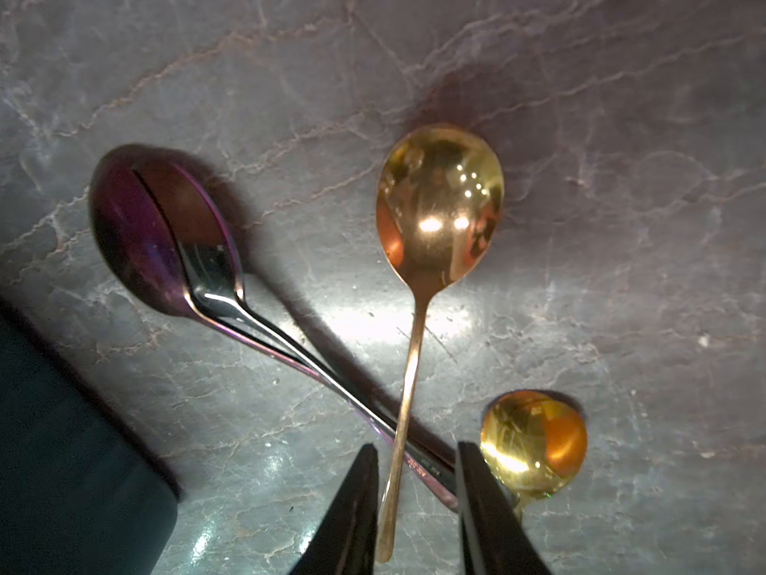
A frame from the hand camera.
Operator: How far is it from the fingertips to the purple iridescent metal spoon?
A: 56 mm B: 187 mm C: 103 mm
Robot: C
